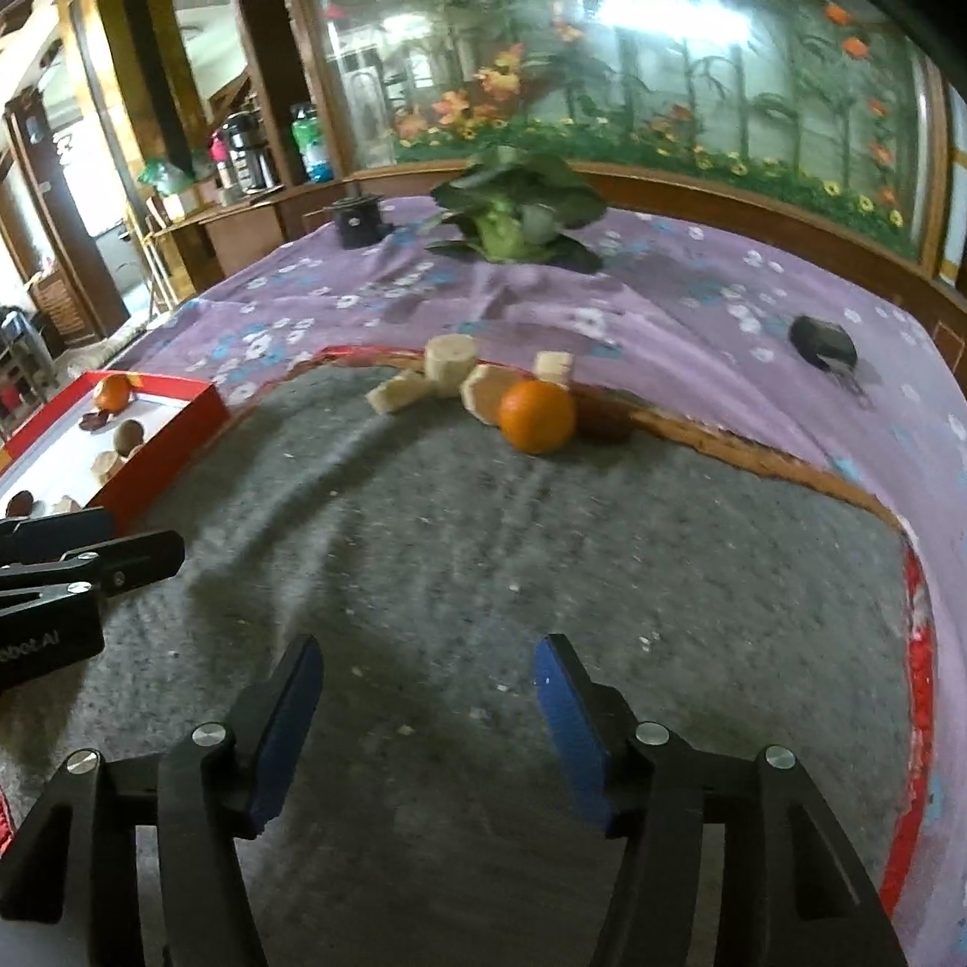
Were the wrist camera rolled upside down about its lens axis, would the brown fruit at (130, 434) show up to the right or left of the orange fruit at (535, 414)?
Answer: right
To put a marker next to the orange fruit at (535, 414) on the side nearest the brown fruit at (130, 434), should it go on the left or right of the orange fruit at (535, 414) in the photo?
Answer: left
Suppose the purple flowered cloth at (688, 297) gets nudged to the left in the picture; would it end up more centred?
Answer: yes
